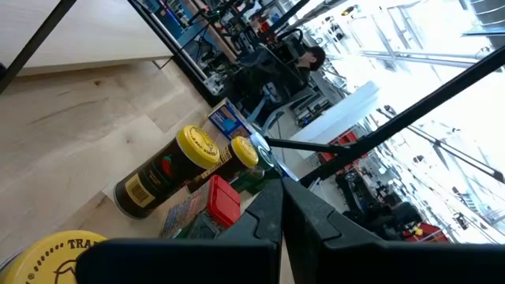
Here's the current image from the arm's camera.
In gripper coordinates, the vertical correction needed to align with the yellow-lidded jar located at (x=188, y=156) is 38 mm down.
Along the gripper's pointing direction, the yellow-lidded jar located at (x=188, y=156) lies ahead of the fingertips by 127 mm.
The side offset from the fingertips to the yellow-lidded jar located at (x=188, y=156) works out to 73 mm to the left.
